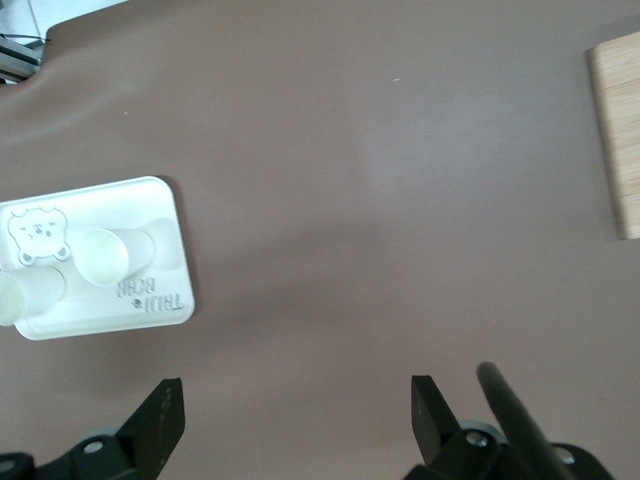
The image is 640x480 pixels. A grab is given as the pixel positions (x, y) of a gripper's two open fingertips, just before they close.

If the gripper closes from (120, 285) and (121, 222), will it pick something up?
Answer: Yes

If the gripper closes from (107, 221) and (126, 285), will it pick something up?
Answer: Yes

